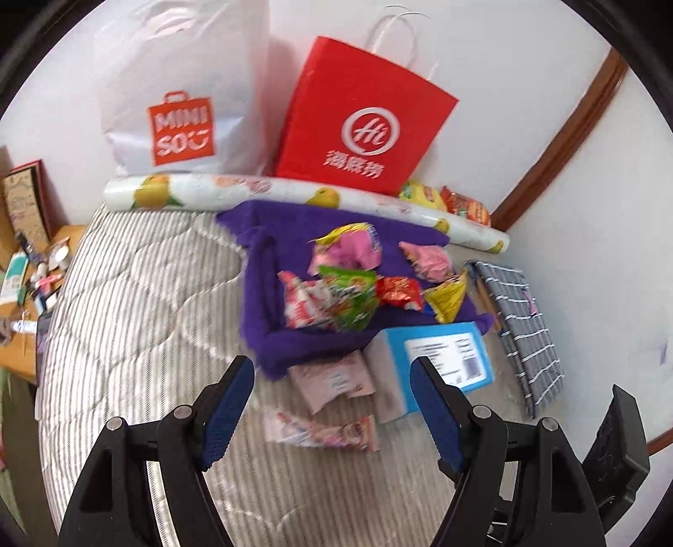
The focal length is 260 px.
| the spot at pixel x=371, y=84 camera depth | 259 mm |
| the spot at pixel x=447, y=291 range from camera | 346 mm |
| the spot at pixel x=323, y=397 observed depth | 232 mm |
